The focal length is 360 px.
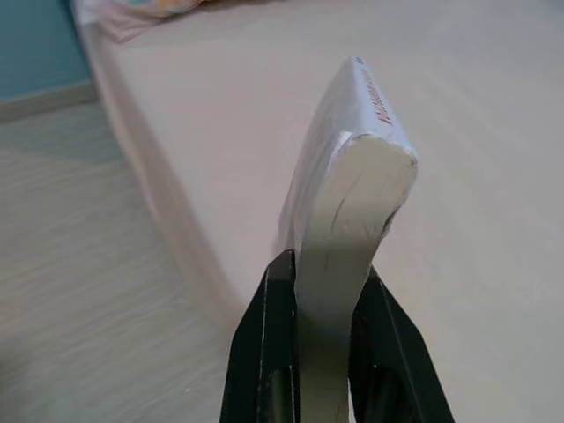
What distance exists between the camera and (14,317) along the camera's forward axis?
0.81 metres

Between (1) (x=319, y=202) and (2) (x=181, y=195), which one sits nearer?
(1) (x=319, y=202)

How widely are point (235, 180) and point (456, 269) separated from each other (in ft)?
0.85

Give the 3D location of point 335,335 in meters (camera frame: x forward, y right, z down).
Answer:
(0.073, 0.011, 0.026)

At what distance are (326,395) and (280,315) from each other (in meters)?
0.03

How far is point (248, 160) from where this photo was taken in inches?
17.77

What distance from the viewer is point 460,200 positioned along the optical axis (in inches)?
16.74

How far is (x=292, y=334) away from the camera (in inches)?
2.50

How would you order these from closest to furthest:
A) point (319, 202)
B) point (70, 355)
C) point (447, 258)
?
1. point (319, 202)
2. point (447, 258)
3. point (70, 355)

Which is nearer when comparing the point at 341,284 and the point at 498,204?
the point at 341,284

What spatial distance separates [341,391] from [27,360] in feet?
3.10

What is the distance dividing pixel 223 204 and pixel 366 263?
0.35m

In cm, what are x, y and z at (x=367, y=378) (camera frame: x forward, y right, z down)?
(6.5, 1.5, 3.1)

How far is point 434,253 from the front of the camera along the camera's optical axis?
376mm

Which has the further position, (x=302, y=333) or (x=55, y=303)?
(x=55, y=303)

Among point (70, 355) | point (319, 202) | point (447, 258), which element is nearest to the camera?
point (319, 202)

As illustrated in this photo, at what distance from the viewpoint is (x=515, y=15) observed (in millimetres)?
789

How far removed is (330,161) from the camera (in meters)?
0.06

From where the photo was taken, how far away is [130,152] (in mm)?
731

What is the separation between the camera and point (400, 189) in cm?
6.3

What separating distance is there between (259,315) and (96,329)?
874 millimetres

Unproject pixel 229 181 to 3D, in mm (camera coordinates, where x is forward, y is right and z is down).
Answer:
(433, -61, -32)
